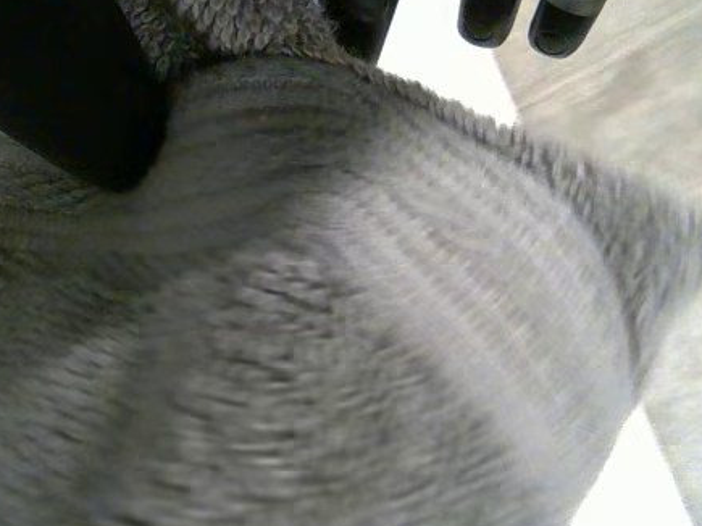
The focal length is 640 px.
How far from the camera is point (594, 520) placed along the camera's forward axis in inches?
16.47

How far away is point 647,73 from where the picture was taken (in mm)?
584

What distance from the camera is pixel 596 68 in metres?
0.61

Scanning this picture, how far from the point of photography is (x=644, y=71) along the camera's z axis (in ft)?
1.92

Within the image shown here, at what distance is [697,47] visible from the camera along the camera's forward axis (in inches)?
22.09

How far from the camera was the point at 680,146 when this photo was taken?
568mm

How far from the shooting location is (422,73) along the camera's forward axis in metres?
0.49

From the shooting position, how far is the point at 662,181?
1.888 feet

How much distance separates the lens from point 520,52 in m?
0.65
